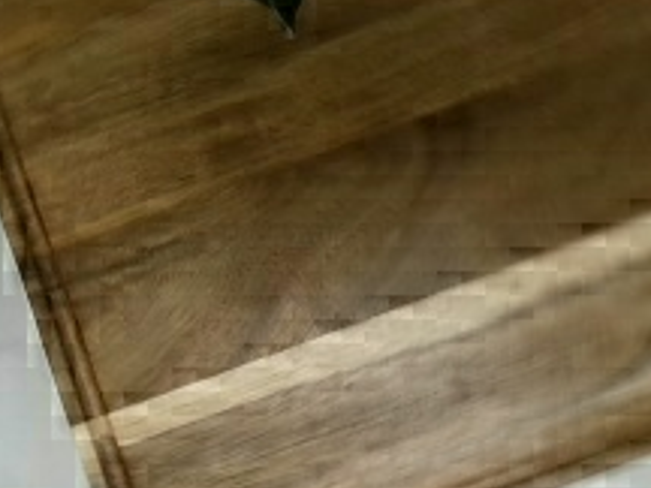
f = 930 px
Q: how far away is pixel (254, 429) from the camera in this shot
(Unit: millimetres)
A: approx. 382 mm
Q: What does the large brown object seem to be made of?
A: Wood
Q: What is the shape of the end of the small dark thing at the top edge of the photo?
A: Pointed
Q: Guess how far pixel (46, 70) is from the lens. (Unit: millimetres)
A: approx. 396 mm
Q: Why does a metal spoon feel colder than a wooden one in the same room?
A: Metal conducts heat away from your hand faster than wood does.
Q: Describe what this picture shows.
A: A blurry close-up of a brown wooden board with a pale stripe and a groove near its edge, lying on a light surface, with a dark pointed tip at the top.
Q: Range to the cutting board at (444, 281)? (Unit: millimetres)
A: approx. 385 mm
